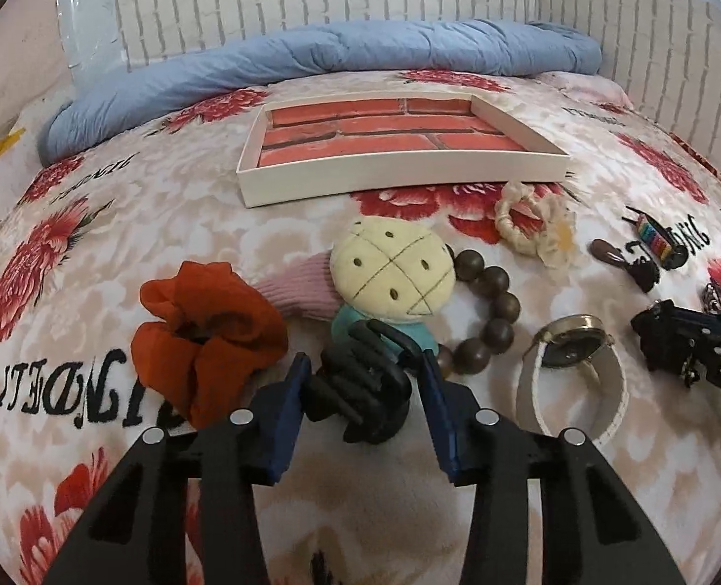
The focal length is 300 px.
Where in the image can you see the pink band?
(299, 286)

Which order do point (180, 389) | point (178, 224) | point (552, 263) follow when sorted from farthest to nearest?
1. point (178, 224)
2. point (552, 263)
3. point (180, 389)

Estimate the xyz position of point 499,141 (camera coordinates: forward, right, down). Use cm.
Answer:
(33.3, 18.1, -19.6)

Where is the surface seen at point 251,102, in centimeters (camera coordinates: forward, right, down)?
(52.8, -23.3, -40.2)

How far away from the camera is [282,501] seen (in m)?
0.105

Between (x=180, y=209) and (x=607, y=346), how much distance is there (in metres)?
0.346

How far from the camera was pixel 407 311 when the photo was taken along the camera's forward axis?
0.435 ft

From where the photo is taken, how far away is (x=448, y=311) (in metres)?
0.171

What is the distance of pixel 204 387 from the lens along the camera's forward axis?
12.1cm

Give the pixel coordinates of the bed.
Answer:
(165,228)

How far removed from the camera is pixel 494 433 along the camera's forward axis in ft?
0.223

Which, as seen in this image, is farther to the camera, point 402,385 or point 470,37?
point 470,37

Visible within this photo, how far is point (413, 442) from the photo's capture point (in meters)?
0.123

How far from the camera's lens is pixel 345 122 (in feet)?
1.212

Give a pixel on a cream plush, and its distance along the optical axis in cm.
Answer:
(392, 272), 13.2 cm

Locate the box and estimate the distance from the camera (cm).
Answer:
(397, 173), 24.0 cm

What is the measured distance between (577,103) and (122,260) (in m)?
1.077

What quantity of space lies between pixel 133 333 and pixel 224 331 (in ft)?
0.315

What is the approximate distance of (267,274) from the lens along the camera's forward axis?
193 mm

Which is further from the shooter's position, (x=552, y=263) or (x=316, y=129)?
(x=316, y=129)

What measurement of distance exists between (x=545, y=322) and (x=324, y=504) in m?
0.156

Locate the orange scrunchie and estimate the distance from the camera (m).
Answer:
(205,330), 0.128 m
